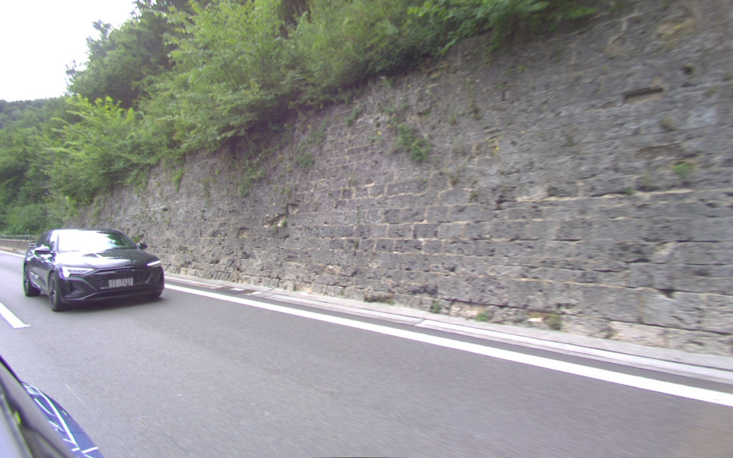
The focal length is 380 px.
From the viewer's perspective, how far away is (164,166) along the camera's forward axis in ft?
51.4

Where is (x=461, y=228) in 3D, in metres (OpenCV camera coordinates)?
(1.70, 0.02, 6.44)

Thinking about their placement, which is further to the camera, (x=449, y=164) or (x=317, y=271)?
(x=317, y=271)

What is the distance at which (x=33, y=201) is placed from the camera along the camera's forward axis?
6352 cm

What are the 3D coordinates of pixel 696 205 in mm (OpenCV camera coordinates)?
(3978, -256, 4514)

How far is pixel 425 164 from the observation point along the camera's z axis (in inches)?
285

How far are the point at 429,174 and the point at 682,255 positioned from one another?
3.87 meters

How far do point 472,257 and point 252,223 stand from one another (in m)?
6.63

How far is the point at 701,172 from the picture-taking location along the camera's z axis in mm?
4532

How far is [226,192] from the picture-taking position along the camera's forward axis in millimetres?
11989

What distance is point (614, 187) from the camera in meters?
5.12

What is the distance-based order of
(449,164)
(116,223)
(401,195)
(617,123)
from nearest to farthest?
(617,123) < (449,164) < (401,195) < (116,223)

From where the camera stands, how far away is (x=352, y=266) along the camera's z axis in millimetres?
7801

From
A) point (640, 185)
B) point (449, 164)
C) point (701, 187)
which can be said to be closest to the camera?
point (701, 187)

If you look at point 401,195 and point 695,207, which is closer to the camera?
point 695,207

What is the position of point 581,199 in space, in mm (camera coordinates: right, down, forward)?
(3074, -385, 5305)

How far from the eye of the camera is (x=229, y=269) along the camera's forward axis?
1081cm

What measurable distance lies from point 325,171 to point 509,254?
487 centimetres

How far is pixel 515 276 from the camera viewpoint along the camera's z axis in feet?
18.6

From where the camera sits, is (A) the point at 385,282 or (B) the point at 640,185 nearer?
(B) the point at 640,185

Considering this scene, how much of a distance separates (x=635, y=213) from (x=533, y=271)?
1.43 m

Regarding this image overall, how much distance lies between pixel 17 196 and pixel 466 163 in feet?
273

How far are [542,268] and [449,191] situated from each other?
2086mm
